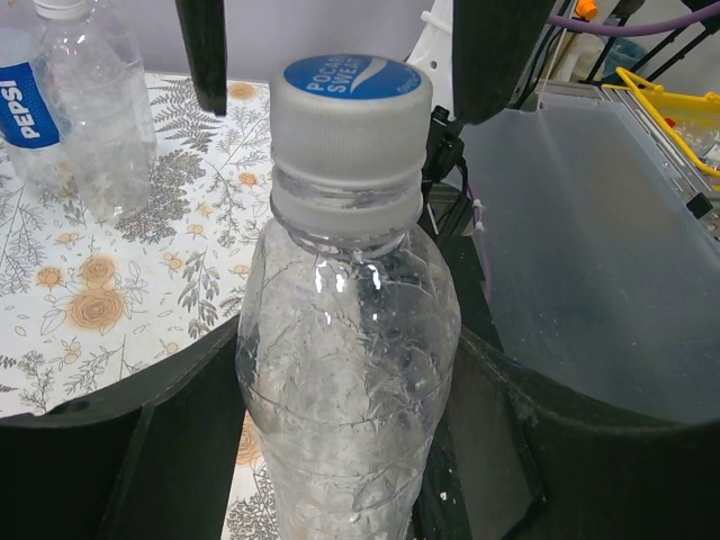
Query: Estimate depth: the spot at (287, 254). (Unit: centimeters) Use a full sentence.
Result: The distance between the lens and the spot at (287, 254) is 9.4 centimeters.
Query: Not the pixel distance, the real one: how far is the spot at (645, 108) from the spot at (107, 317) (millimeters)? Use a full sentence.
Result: As the crow flies, the spot at (645, 108) to the spot at (107, 317) is 924 millimeters.
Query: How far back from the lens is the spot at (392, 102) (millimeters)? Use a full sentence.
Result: In camera coordinates, the spot at (392, 102) has a depth of 71 millimeters.
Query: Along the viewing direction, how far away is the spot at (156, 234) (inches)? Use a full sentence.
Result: The z-distance from the camera to the spot at (156, 234) is 17.3 inches.
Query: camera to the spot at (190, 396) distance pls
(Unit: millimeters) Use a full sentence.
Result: Looking through the camera, the spot at (190, 396) is about 91 millimeters away.
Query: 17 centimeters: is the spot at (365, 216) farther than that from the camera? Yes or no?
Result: no
